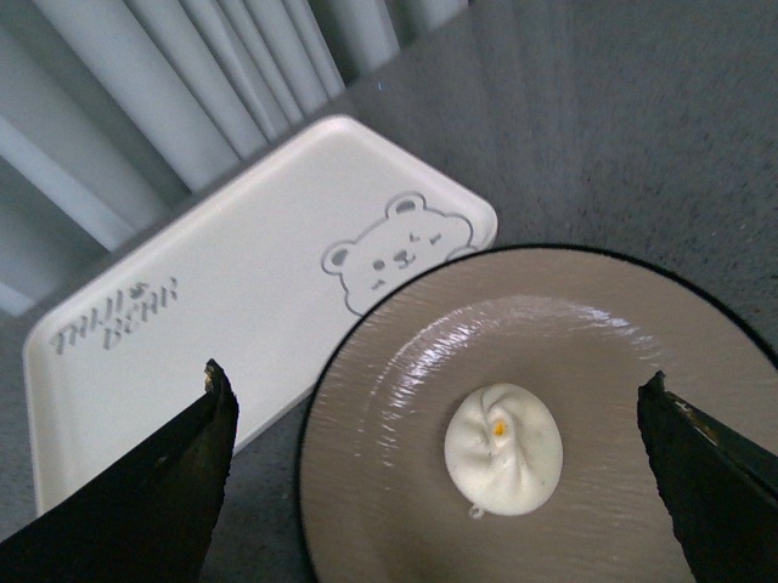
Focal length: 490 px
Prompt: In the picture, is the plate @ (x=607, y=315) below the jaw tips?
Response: No.

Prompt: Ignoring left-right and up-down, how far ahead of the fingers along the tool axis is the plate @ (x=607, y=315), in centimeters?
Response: 13.3 cm.

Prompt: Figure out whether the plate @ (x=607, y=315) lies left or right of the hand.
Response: Right.

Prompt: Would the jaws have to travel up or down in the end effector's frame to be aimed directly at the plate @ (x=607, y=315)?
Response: Down.

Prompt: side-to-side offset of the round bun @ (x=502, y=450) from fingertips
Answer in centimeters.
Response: Right by 4.0 cm.

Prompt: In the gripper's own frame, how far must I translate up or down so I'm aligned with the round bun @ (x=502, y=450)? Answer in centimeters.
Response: Down by 9.0 cm.

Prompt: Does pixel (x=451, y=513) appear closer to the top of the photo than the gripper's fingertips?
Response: No.

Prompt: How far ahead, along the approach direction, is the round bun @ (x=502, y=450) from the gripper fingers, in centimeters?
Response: 6.9 cm.

